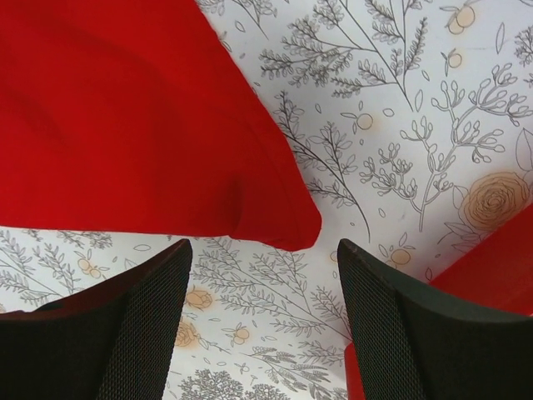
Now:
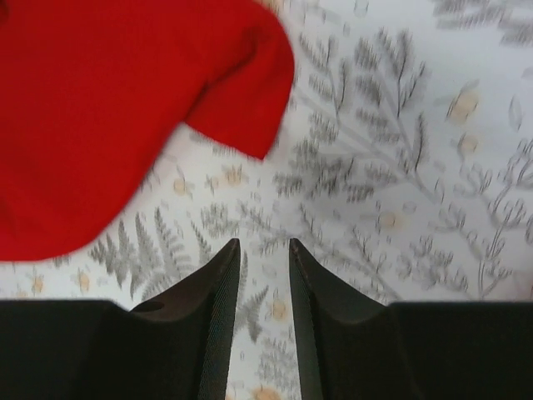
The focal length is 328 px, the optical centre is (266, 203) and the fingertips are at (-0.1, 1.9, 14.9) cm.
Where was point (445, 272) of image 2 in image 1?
[401, 181]
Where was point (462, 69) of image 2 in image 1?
out of view
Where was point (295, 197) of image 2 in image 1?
[279, 80]
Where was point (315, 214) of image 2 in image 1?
[296, 104]
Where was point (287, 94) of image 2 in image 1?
out of view
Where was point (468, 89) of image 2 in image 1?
[471, 3]
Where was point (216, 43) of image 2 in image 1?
out of view
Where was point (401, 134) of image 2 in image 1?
[401, 36]
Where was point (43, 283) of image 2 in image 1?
out of view
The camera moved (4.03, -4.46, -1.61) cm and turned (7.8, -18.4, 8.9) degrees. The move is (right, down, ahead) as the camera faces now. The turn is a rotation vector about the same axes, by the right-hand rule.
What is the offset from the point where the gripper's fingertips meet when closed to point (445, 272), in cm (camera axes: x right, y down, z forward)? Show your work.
In image 1: (401, 181)
Lens distortion: small
Corrected for the turn = (401, 181) rotated by (-7.8, 18.4, -8.9) degrees = (544, 192)
Parallax in x = 544 - 445 = 99 px
Pixels from centre = 544 - 266 = 278 px
Depth = (focal length * move right - pixels from centre * move ahead) / parallax = (328 * 4.03 - 278 * (-1.61)) / 99 = (1321.84 - (-447.58)) / 99 = 1769.42 / 99 = 17.9 cm
Right of the camera = (x - centre x) * depth / focal length = (445 - 266) * 17.9 / 328 = 9.8 cm
Down from the camera = (y - centre y) * depth / focal length = (272 - 203) * 17.9 / 328 = 3.8 cm
Offset = (right, down, depth) - fingertips = (9.8, 3.8, 17.9) - (-0.1, 1.9, 14.9) = (9.9, 1.9, 3.0) cm
Would closing now pinch that exact spot? no
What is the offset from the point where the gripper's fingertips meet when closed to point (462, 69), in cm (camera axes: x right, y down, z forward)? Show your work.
In image 1: out of view, so can't triangulate
Depth ~ 15.3 cm
Right of the camera ~ 9.3 cm
Down from the camera ~ -6.3 cm
Offset = (right, down, depth) - fingertips = (9.3, -6.3, 15.3) - (-0.1, 1.9, 14.9) = (9.4, -8.2, 0.4) cm
Would closing now pinch that exact spot? no
